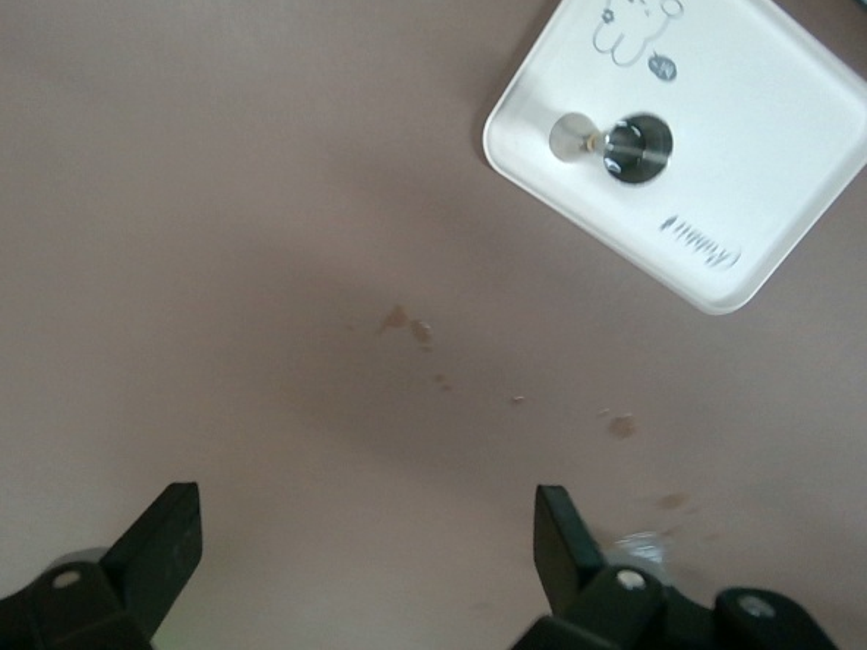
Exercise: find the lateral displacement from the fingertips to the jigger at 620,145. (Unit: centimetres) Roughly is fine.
About 15 cm right.
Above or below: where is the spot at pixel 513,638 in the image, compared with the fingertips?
In the image, the spot at pixel 513,638 is below the fingertips.
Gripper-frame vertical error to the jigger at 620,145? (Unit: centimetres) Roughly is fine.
It's 15 cm up.
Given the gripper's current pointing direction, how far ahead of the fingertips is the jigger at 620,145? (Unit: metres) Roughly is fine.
About 0.22 m, forward only.
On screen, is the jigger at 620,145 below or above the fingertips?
The jigger at 620,145 appears above the fingertips in the picture.
